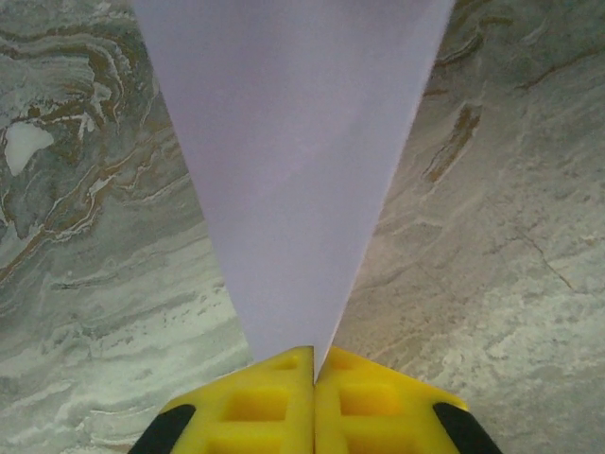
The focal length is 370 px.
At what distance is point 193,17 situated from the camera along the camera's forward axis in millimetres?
120

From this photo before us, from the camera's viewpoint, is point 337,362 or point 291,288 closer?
point 337,362

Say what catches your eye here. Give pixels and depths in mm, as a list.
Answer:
- table (85, 285): 126 mm

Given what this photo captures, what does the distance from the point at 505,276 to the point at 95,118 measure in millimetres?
141

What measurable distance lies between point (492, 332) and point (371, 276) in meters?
0.035

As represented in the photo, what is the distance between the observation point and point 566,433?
0.305ft

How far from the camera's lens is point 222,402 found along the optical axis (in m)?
0.064

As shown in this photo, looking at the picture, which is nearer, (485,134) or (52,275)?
(485,134)

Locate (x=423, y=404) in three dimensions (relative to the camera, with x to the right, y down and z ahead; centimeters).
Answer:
(2.0, 3.0, 6.2)

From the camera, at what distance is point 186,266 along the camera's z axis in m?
0.118

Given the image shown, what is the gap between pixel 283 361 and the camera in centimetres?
8.1

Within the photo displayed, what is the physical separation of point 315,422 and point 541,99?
0.098 metres

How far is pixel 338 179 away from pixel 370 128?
0.057ft

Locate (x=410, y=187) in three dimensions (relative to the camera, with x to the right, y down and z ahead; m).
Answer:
(0.029, -0.011, 0.105)

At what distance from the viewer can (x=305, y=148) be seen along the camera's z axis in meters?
0.111

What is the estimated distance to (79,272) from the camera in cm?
12.7

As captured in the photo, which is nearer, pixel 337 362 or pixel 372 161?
pixel 337 362

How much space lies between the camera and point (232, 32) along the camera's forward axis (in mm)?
116
